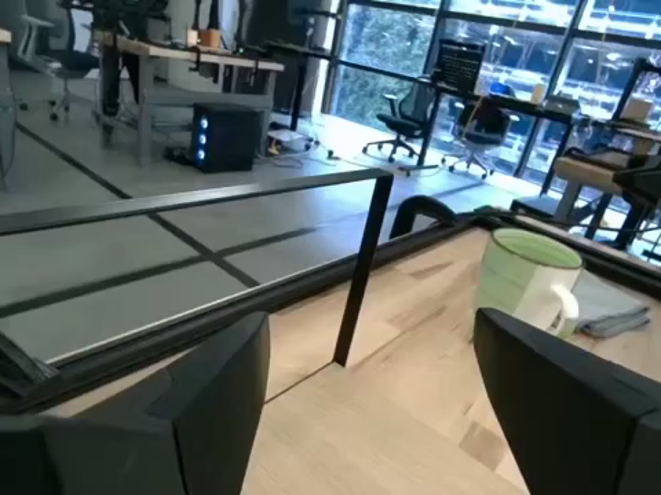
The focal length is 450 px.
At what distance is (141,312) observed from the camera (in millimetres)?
1746

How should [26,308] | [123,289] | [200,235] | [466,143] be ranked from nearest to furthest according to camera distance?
[26,308] → [123,289] → [200,235] → [466,143]

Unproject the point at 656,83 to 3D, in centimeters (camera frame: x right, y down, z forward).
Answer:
(220.4, -111.4, 300.6)

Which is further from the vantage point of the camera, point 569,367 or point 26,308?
point 26,308

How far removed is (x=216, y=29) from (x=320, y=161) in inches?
53.70

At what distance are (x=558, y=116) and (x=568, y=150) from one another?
1673 mm

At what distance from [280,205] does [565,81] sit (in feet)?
8.968

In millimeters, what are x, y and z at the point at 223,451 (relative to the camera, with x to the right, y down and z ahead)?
(-18, 34, 74)

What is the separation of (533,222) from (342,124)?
4.443 meters

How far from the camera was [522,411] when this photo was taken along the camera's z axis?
3.29 inches

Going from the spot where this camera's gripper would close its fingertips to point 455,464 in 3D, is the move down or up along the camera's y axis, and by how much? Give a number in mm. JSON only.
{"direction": "down", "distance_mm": 101}

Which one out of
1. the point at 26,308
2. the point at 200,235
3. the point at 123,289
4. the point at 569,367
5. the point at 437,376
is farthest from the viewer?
the point at 200,235

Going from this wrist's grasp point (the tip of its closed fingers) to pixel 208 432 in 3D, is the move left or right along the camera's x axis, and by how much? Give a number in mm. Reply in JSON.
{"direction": "left", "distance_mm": 28}

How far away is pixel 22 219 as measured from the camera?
12.1 centimetres

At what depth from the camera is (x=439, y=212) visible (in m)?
0.717

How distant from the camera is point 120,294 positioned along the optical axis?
6.003 ft

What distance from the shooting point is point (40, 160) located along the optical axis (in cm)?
301.5

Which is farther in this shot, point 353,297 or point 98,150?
point 98,150

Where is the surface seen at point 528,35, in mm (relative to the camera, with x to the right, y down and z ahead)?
(1773, -1910, 3999)

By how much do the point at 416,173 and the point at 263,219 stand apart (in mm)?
1828

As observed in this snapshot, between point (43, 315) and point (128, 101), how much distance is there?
95.83 inches

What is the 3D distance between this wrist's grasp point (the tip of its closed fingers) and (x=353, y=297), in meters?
0.185

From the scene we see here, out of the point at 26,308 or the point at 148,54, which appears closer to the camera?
the point at 26,308

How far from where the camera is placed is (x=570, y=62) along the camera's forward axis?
3825mm

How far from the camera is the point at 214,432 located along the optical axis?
0.070 meters

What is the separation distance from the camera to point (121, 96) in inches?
138.96

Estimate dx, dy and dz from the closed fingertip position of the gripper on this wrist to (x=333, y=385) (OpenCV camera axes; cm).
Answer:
(-0.8, 6.8, 17.4)
